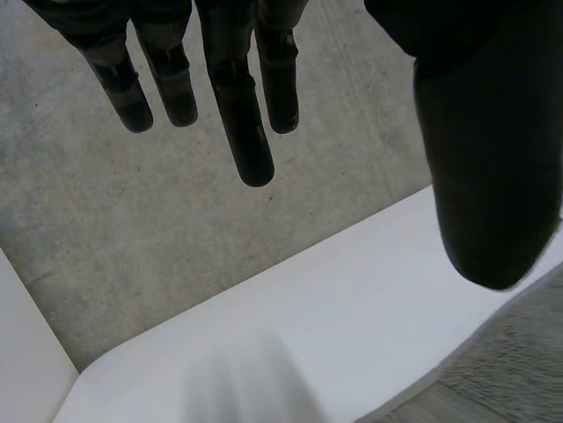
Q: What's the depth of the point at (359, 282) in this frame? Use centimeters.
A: Around 41 cm
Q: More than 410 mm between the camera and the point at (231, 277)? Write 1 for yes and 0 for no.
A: 1
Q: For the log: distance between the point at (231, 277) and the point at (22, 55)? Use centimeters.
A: Around 41 cm
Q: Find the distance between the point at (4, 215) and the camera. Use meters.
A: Around 0.45 m
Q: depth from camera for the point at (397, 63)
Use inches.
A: Around 23 in
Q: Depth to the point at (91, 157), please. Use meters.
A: Around 0.47 m
